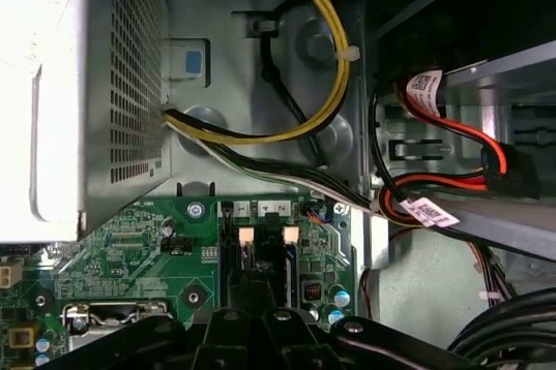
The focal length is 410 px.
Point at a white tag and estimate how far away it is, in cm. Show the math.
Location: (423, 85)
Opposite edges: (407, 93), (436, 93)
Apparent span = 436 - 407 = 29 px
Real span ≈ 1.1 cm
Distance = focal length * real span / apparent span = 410 * 1.1 / 29 = 15.6 cm
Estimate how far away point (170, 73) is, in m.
0.22
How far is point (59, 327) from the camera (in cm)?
20.0
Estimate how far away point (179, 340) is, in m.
0.09
